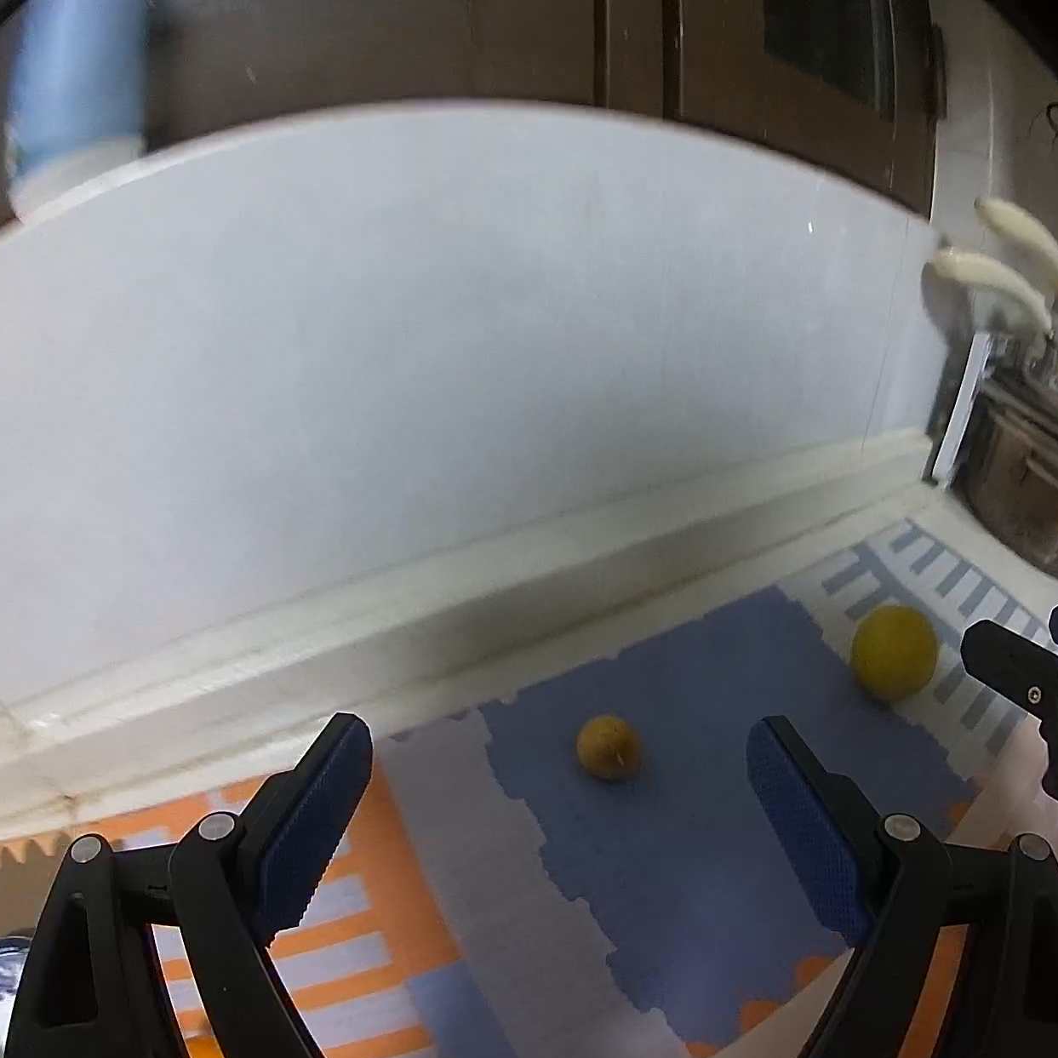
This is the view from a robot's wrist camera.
If the aim is to nudge the small brown-yellow round fruit @ (605, 746) so it ends up nearer the yellow-green fruit @ (894, 654), should the gripper contact the small brown-yellow round fruit @ (605, 746) on its left or right side from the camera's perspective?
Answer: left
Suppose this picture is shown in an ordinary, unmirrored preview. Does the yellow-green fruit @ (894, 654) appear on the left or right side of the small brown-yellow round fruit @ (605, 746)?
Answer: right
